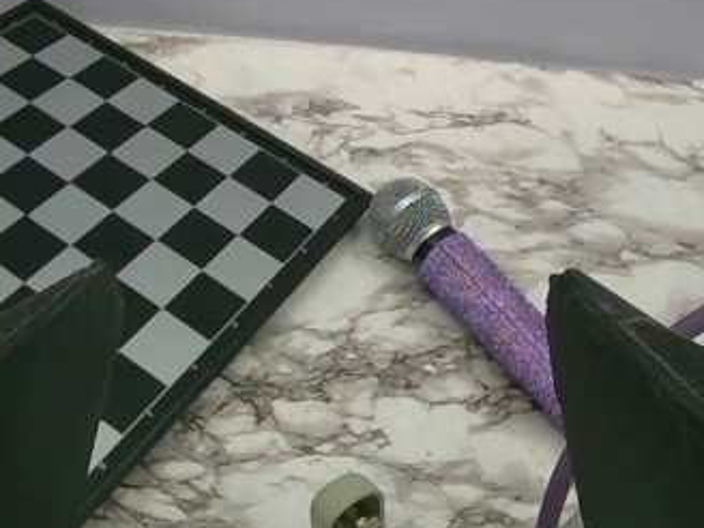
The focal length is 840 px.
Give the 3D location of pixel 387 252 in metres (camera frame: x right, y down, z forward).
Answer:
(0.024, -0.009, 0.570)

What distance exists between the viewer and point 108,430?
44.2 cm

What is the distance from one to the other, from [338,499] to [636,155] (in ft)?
1.471

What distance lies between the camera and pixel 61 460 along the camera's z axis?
126 mm

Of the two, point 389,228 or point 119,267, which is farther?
point 389,228

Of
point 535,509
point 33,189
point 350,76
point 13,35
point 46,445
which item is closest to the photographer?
point 46,445

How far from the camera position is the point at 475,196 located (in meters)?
0.619

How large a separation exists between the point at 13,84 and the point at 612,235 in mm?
442

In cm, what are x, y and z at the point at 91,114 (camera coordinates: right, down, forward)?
(-17.9, -10.3, 57.3)

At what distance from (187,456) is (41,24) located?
1.165 feet

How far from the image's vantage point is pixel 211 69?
2.148 feet

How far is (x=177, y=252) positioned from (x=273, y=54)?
0.235 meters

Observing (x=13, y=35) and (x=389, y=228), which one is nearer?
(x=389, y=228)

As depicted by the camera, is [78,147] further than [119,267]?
Yes

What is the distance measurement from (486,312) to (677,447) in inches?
16.72

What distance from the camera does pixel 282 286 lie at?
20.34 inches

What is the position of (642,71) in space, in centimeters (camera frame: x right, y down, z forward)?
(26.7, -17.6, 75.3)

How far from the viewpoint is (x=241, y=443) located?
0.472m

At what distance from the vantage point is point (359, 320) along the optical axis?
53.4 centimetres

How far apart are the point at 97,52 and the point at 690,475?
598mm

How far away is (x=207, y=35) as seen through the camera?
68.0cm

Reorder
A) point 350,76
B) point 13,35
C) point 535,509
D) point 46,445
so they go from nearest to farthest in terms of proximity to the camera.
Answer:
1. point 46,445
2. point 535,509
3. point 13,35
4. point 350,76

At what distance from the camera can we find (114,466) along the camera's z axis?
0.433 meters
